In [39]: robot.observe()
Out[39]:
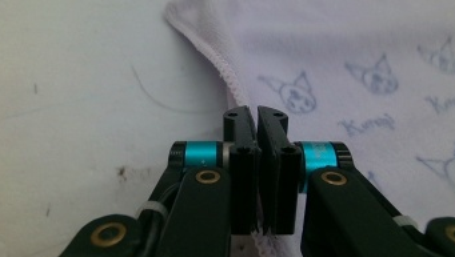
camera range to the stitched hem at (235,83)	12cm
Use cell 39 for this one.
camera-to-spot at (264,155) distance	9cm
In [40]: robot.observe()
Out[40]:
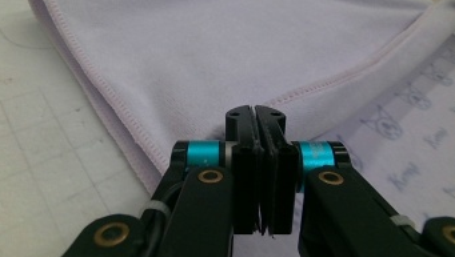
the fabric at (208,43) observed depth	21cm
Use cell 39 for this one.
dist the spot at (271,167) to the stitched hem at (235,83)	5cm
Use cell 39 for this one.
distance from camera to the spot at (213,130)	13cm
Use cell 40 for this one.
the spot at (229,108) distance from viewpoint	17cm
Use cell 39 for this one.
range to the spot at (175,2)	17cm
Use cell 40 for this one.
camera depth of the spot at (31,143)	14cm
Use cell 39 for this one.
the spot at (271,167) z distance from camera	8cm
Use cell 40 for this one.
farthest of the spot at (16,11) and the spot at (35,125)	The spot at (16,11)
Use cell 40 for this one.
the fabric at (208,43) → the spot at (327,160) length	15cm
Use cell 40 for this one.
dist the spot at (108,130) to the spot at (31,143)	4cm
